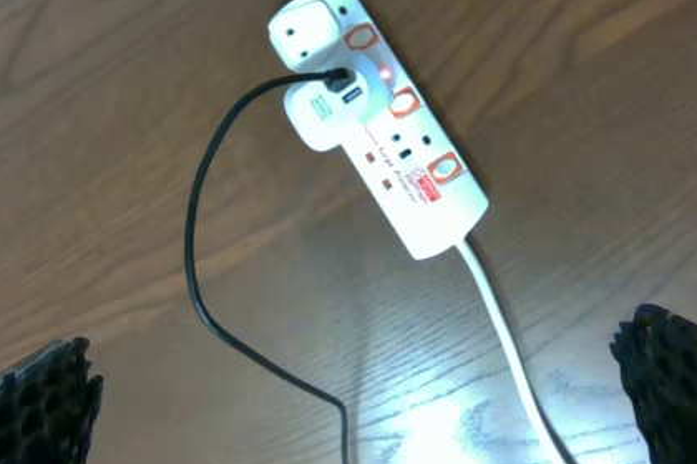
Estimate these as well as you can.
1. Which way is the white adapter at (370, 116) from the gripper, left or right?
right
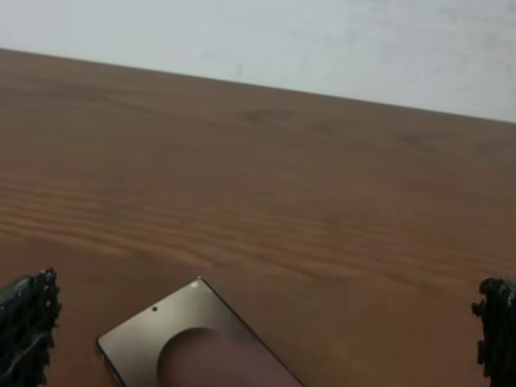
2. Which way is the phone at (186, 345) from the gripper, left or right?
left
